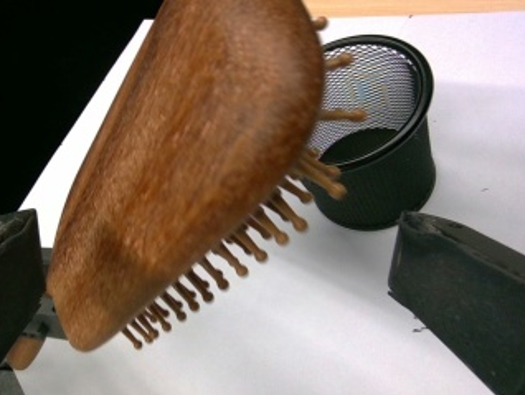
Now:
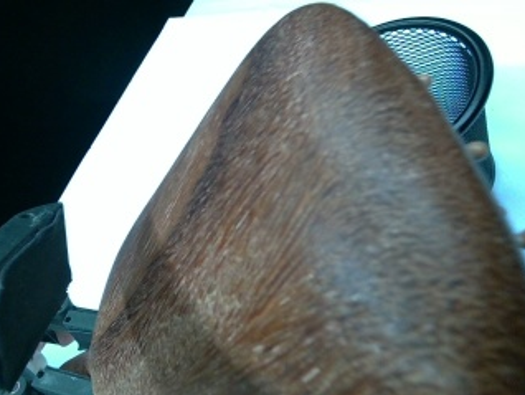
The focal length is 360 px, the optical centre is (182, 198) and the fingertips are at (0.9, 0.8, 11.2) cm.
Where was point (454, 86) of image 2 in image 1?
[403, 97]
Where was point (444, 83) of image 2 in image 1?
[395, 93]
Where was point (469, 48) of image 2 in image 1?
[415, 65]
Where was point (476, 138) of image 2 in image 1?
[420, 141]
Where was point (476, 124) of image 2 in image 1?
[420, 130]
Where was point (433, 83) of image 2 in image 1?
[385, 94]
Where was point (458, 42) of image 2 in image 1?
[406, 59]
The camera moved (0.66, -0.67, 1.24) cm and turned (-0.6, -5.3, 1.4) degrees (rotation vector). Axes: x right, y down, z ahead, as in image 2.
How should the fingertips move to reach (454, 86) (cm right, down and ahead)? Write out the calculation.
Same point in image 1: (403, 97)
Lens distortion: small
Corrected for the turn = (403, 97) rotated by (0.6, 5.3, -1.4) degrees = (450, 80)
Disparity in y = 80 - 86 = -6 px, too small to triangulate
Estimated depth ≈ 16.7 cm
Right of the camera ≈ 12.8 cm
Down from the camera ≈ -5.3 cm
Offset = (right, down, depth) - fingertips = (12.8, -5.3, 16.7) - (0.9, 0.8, 11.2) = (11.9, -6.1, 5.5) cm
Would closing now pinch that exact spot? no
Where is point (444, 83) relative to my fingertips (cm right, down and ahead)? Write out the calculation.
Same point in image 1: (395, 93)
Lens distortion: small
Corrected for the turn = (395, 93) rotated by (0.6, 5.3, -1.4) degrees = (441, 76)
Disparity in y = 76 - 83 = -7 px, too small to triangulate
Estimated depth ≈ 17.7 cm
Right of the camera ≈ 13.1 cm
Down from the camera ≈ -5.7 cm
Offset = (right, down, depth) - fingertips = (13.1, -5.7, 17.7) - (0.9, 0.8, 11.2) = (12.2, -6.5, 6.5) cm
Would closing now pinch that exact spot? no
